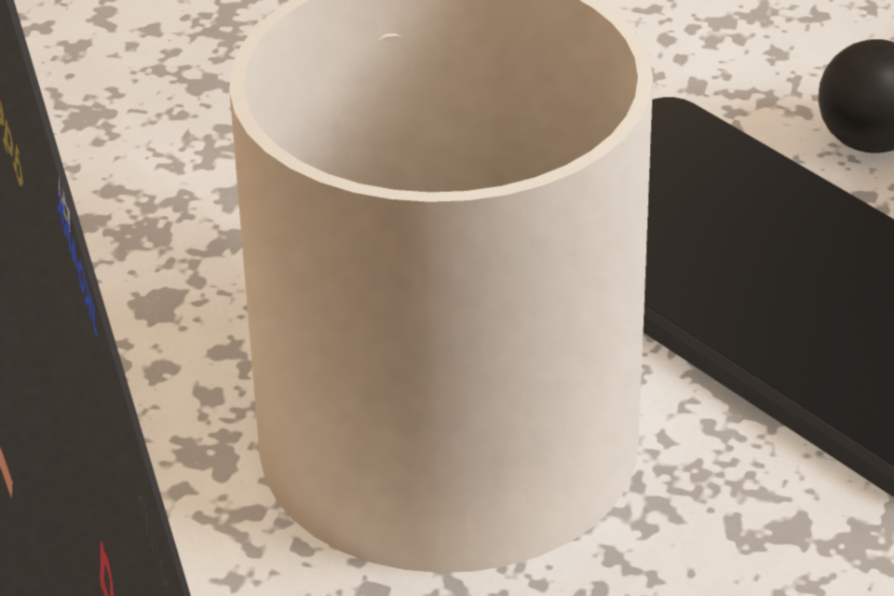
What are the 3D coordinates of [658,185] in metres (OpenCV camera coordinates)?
(0.053, -0.028, 0.672)

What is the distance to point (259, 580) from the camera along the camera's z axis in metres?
0.577

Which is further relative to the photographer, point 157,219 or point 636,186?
point 157,219

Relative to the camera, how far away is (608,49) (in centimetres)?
56.8

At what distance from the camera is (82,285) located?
0.442m

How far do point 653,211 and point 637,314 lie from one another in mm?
96

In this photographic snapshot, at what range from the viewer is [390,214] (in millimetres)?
518

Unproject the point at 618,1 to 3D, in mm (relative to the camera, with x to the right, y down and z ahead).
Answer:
(49, -84, 754)

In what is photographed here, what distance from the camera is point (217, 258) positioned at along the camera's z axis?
2.183ft

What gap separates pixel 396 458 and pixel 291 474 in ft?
0.109

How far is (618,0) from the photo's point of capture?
29.70 inches

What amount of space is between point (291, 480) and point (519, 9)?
0.114m

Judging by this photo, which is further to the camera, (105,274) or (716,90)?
(716,90)

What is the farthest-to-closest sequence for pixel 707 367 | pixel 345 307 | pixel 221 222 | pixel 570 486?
pixel 221 222
pixel 707 367
pixel 570 486
pixel 345 307

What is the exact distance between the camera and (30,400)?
376mm

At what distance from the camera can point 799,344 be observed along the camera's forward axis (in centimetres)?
62.3

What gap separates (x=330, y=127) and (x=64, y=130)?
0.137 metres
